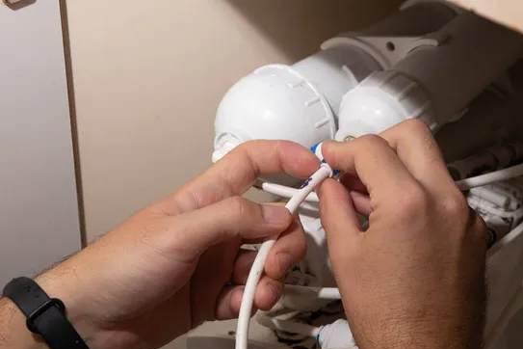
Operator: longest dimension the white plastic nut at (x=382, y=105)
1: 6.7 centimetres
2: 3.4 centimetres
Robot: 1
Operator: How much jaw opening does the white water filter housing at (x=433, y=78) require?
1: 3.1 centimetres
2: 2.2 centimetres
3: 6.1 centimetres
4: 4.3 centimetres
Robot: 3
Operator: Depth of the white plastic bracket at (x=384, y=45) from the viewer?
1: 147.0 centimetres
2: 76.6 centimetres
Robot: 2
